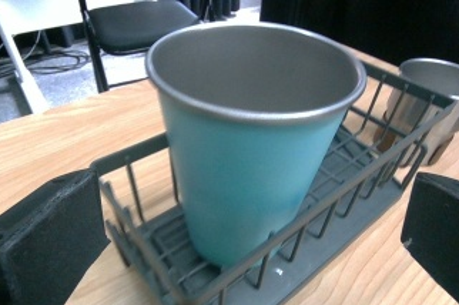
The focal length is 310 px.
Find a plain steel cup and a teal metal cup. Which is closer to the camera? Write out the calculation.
Plain steel cup: pixel (442, 76), depth ≈ 30.7 cm
Teal metal cup: pixel (260, 83), depth ≈ 16.2 cm
Comparison: 16.2 < 30.7
Answer: teal metal cup
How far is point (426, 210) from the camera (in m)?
0.076
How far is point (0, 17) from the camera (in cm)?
134.2
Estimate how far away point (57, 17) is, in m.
1.445
